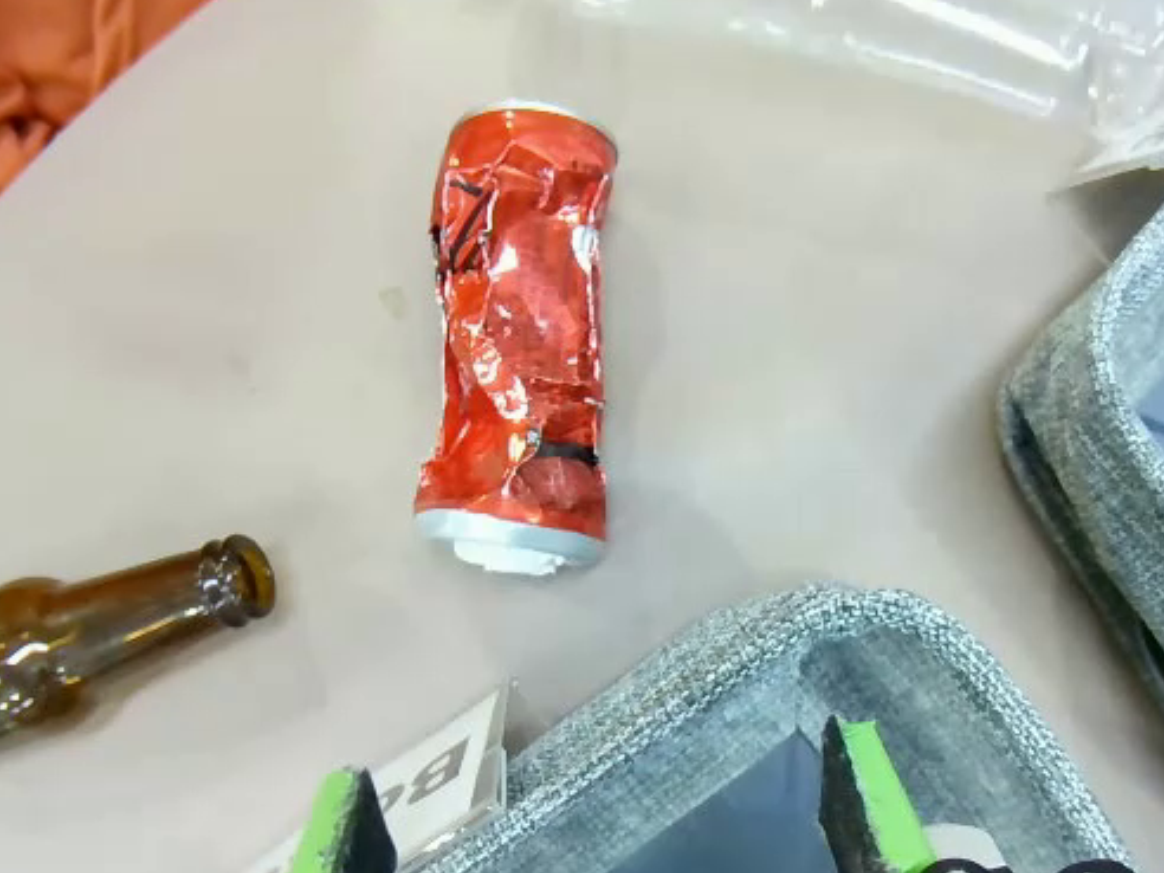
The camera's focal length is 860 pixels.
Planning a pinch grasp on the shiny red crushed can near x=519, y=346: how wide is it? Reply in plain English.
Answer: I'd say 41mm.
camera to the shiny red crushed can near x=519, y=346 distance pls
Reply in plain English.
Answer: About 220mm.
